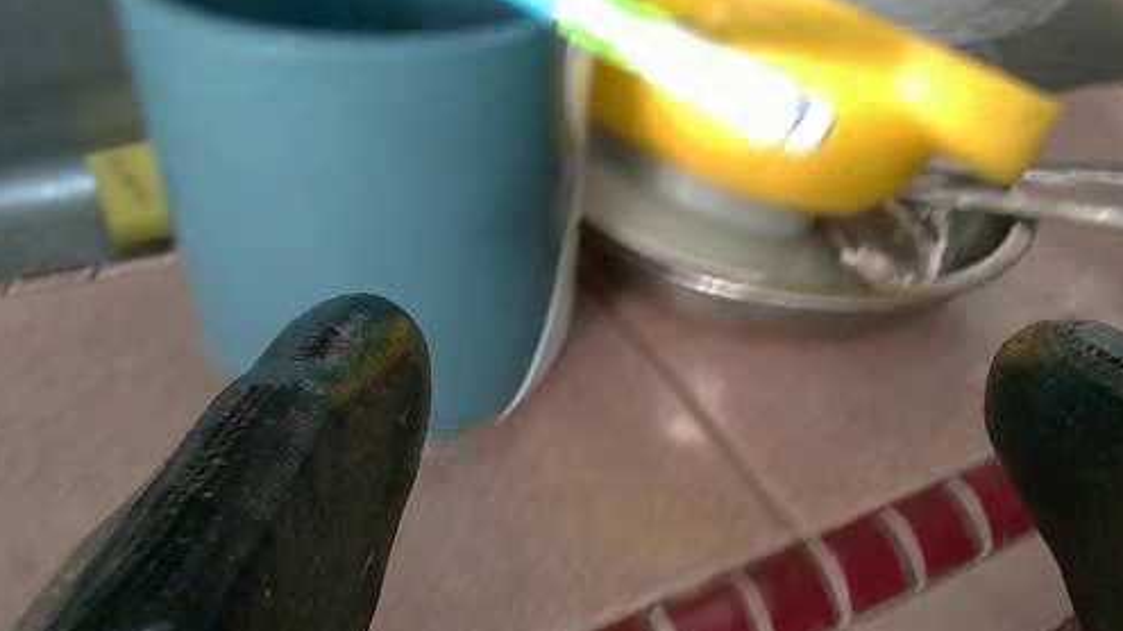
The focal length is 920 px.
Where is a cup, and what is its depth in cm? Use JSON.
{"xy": [348, 148], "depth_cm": 13.2}
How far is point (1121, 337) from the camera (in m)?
0.087
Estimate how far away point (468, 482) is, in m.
0.185
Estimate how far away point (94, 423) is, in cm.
18.6
